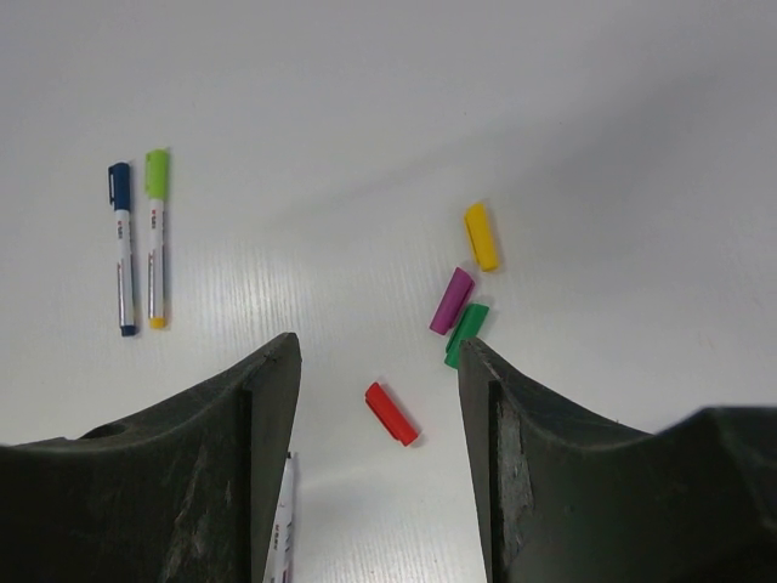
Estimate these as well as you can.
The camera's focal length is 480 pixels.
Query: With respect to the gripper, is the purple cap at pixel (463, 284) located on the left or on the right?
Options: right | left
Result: right
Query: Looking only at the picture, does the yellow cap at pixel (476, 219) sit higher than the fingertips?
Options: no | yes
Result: yes
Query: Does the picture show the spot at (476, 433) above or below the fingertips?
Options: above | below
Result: below
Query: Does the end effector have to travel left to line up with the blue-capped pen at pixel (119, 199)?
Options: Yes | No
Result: Yes
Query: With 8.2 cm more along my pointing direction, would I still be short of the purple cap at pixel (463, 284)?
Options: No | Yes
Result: Yes
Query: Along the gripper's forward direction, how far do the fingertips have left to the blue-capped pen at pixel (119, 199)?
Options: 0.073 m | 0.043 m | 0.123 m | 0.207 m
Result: 0.207 m
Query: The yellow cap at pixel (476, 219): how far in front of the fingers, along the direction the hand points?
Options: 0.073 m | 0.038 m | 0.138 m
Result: 0.138 m
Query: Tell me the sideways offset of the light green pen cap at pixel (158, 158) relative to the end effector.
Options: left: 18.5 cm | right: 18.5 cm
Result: left: 18.5 cm
